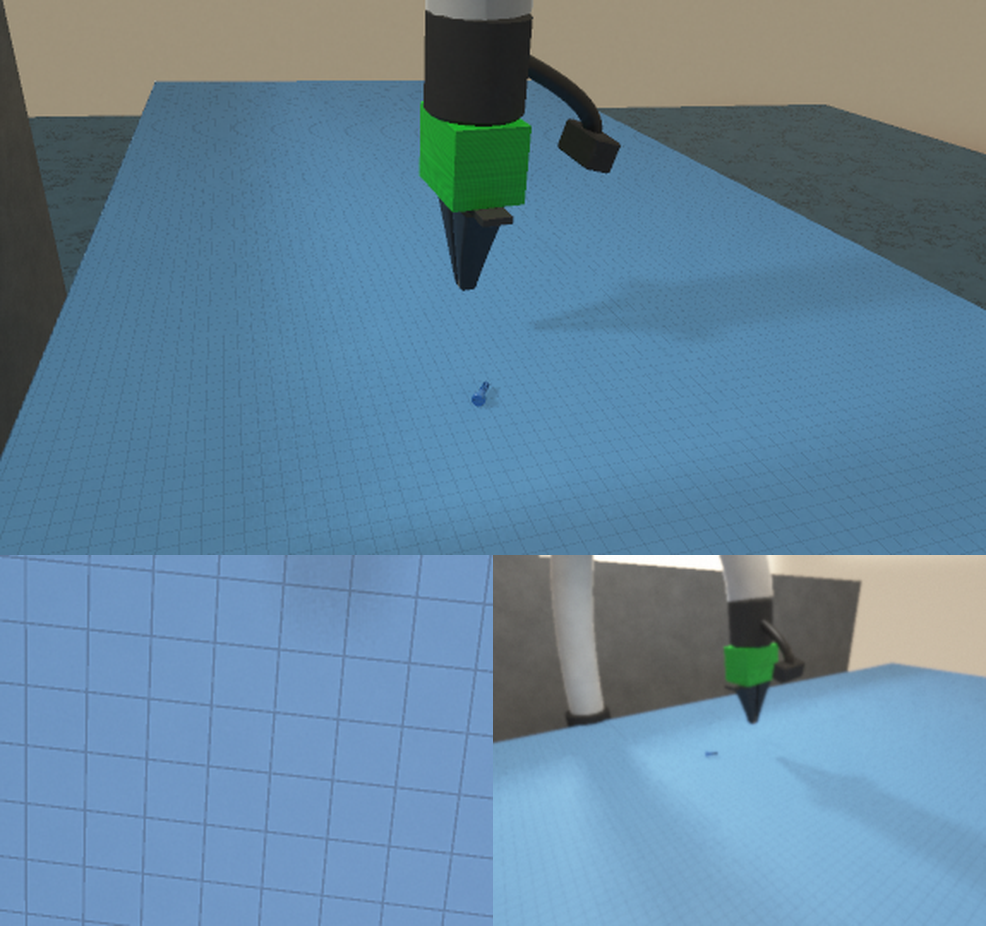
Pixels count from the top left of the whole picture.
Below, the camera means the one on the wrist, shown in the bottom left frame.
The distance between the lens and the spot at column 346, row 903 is 152 mm.
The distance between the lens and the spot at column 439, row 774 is 143 mm.
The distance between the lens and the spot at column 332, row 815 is 149 mm.
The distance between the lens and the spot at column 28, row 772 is 157 mm.
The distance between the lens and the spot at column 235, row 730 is 148 mm.
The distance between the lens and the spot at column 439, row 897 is 149 mm.
